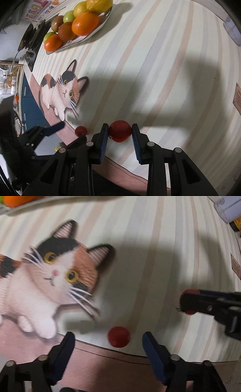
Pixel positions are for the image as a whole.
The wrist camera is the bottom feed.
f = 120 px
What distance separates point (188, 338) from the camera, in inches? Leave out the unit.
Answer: 6.6
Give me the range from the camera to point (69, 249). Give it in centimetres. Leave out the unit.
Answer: 14.0
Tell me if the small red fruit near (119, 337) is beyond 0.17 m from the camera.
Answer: No
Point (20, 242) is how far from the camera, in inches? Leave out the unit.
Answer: 4.9
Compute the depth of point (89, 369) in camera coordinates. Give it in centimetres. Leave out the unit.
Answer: 13.6
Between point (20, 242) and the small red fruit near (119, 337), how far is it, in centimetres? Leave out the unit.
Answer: 19.4
